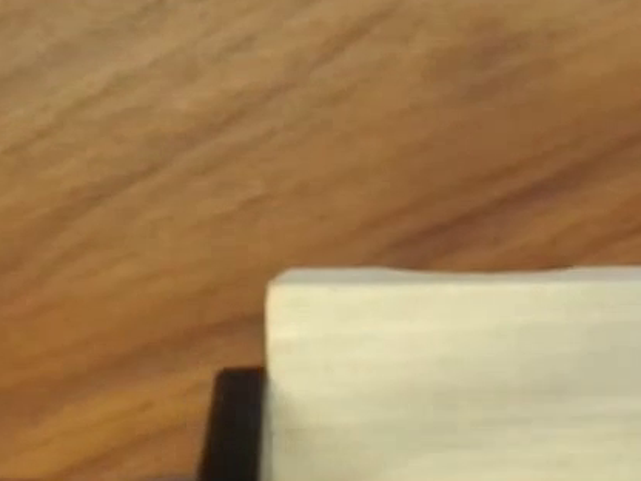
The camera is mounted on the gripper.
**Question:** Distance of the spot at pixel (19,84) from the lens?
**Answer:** About 19.3cm

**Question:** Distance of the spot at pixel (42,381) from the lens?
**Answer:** About 19.6cm

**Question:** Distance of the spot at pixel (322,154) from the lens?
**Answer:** About 18.8cm

